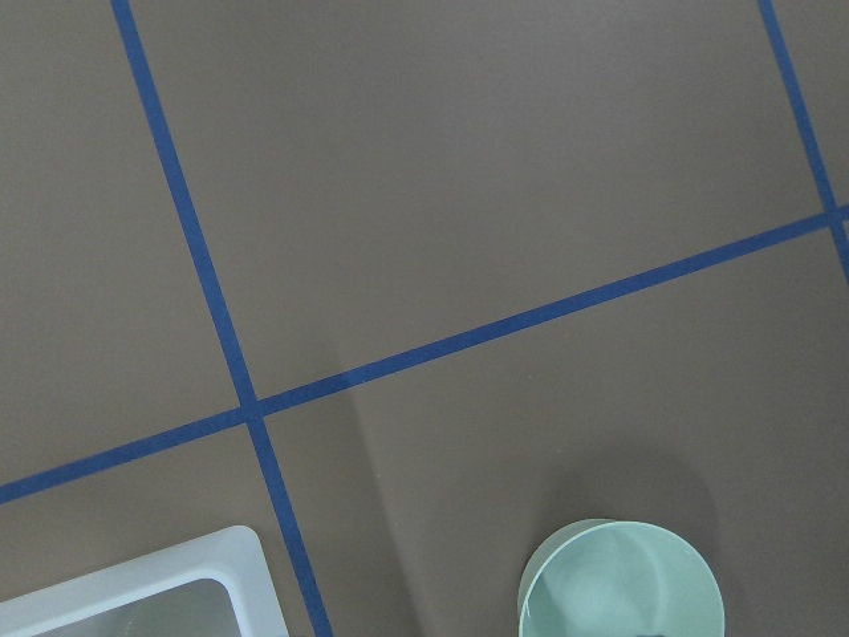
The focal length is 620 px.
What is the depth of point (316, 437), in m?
0.368
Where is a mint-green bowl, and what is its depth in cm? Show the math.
Pixel: (605, 577)
Opposite edges: (522, 578), (714, 578)
Size in pixels = 714 - 522 = 192 px
Actual size ~ 10.8 cm
Depth = focal length * actual size / size in pixels = 620 * 10.8 / 192 = 34.9 cm
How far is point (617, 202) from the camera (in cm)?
39.4
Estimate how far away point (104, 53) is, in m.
0.360
